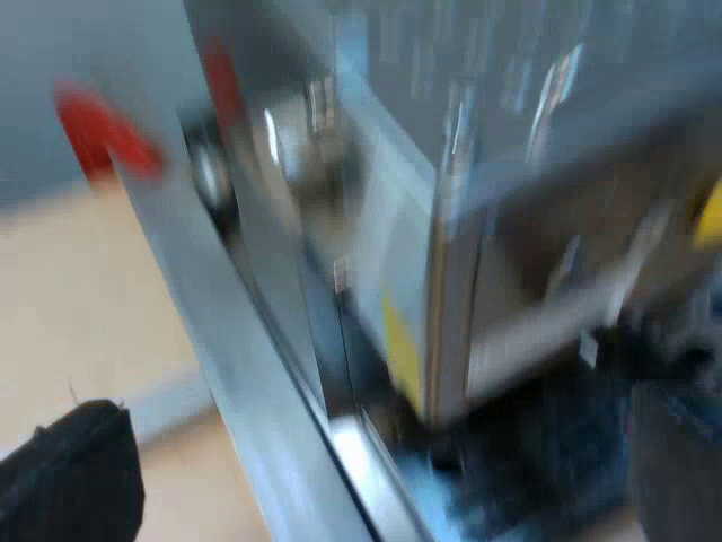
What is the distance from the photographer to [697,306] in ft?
1.519

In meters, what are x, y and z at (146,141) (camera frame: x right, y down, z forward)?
(-0.189, -0.124, 0.581)

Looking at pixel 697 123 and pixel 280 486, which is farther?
pixel 280 486

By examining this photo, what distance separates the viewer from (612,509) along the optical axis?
0.391 meters

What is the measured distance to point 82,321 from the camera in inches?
21.71

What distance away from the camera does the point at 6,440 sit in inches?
19.08

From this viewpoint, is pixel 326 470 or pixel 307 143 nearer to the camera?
pixel 307 143

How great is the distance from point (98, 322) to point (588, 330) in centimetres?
42.6

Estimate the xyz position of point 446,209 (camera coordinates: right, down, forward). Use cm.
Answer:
(1.8, -1.9, 16.5)

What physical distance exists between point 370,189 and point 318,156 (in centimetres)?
3.1

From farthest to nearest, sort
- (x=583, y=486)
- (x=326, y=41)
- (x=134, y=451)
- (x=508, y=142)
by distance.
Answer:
(x=583, y=486) → (x=326, y=41) → (x=508, y=142) → (x=134, y=451)

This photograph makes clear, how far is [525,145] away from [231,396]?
318 millimetres

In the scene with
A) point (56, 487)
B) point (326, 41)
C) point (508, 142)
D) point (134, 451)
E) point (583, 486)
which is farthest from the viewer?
point (583, 486)

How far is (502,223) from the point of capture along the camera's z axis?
17.5cm

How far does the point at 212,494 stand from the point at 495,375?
29.4 centimetres

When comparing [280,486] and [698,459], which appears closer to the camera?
[698,459]

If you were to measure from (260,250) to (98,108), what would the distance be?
0.857ft

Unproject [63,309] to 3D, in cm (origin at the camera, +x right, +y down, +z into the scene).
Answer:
(-24.8, 1.8, 55.9)

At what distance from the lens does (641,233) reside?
0.216m

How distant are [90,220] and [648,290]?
20.26 inches

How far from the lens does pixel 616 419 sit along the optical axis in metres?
0.417

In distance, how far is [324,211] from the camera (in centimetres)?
23.9

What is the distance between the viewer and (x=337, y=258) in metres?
0.255
